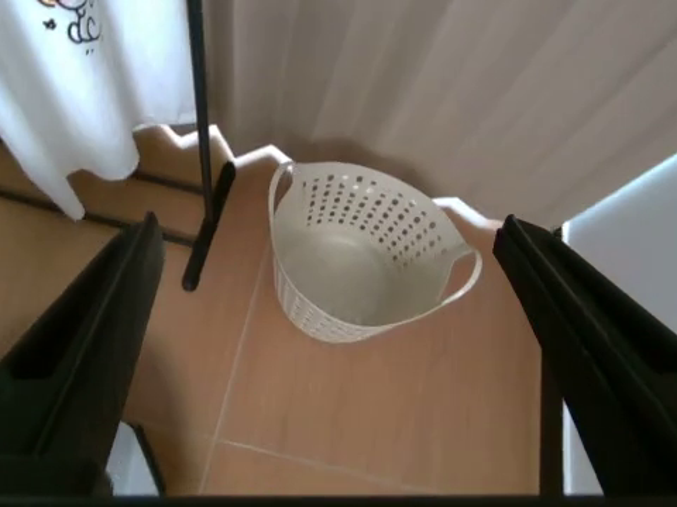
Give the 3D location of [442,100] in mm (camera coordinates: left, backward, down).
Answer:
(-229, -1044, -343)

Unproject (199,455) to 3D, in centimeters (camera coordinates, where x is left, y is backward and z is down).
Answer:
(32.4, -103.4, 47.1)

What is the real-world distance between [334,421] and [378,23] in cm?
91.1

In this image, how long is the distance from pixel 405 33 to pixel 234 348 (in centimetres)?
81.7

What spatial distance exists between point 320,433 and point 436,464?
30.6cm

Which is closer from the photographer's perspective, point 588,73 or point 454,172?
point 588,73

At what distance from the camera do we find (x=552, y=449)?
1.22 metres

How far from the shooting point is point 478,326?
4.358 ft

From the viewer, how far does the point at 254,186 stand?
132.0 centimetres

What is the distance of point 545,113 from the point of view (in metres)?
1.01

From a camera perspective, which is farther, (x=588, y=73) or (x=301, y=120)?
(x=301, y=120)

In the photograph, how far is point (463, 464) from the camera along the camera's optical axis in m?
1.19

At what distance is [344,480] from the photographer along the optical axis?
3.607 ft

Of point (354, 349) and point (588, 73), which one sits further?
point (354, 349)

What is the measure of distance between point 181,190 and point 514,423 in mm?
1106

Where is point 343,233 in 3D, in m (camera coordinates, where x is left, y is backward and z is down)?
(-0.010, -1.293, -0.058)

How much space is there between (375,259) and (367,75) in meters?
0.49

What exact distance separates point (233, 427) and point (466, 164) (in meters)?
0.89

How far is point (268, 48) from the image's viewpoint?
1.02m

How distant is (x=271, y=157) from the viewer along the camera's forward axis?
136.6 centimetres

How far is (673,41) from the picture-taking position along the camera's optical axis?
2.632ft
